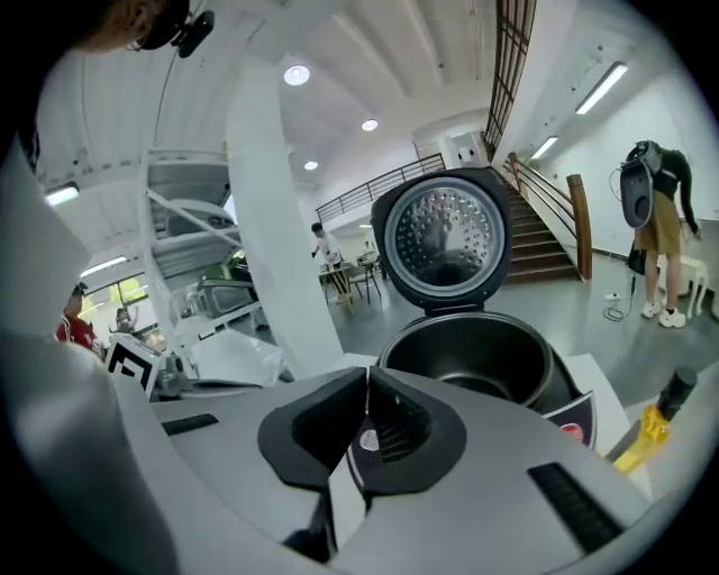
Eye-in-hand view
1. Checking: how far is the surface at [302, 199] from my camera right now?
6065mm.
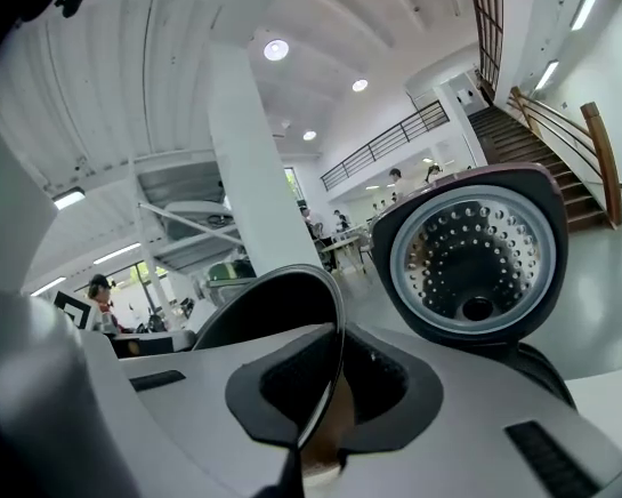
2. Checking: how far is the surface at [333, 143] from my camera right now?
5922mm.
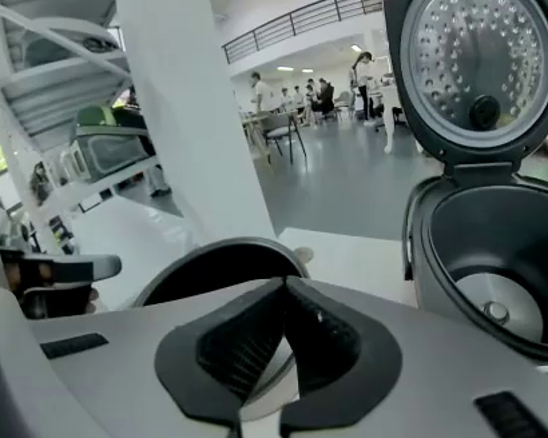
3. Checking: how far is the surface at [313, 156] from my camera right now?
2691mm.
